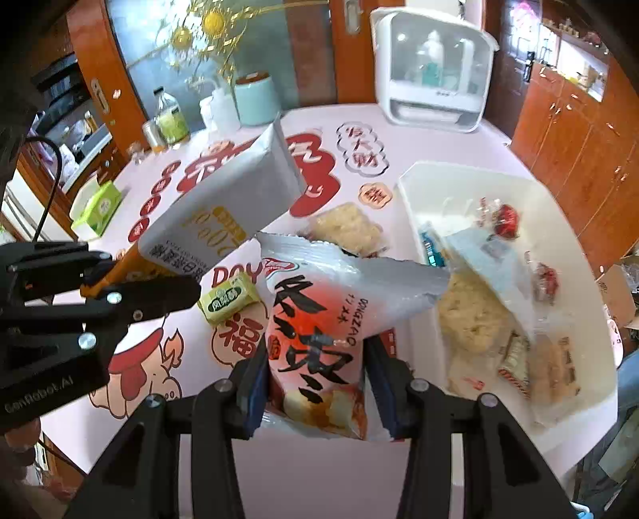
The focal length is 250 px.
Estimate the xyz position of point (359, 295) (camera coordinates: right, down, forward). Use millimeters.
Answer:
(15, 8, 89)

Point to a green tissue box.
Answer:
(98, 208)

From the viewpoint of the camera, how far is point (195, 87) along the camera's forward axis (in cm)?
48.3

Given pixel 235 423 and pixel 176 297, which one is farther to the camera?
pixel 176 297

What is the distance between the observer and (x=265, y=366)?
0.09 m

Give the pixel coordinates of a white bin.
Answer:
(411, 188)

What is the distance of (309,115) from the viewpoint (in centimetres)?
52.8

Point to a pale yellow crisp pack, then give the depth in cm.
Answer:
(348, 230), 27.7 cm

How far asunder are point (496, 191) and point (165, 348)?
18.90 inches

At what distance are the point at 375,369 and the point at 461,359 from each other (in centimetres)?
16.9

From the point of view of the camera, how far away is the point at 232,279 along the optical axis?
27.3cm

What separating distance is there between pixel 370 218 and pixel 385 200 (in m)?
0.04

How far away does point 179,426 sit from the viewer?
0.196 feet

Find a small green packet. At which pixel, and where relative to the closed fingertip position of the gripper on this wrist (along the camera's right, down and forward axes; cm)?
(230, 298), offset (-10.1, -1.1, 13.0)

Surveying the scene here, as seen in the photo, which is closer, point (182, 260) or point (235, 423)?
point (235, 423)

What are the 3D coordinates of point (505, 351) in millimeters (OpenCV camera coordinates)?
(195, 81, 194)

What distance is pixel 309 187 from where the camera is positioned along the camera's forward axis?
36.8cm

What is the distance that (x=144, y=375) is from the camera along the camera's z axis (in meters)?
0.23

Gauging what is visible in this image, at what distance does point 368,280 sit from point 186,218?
7.4cm

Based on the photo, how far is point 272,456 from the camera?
185 mm

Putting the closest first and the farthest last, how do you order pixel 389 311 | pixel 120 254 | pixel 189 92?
1. pixel 389 311
2. pixel 120 254
3. pixel 189 92
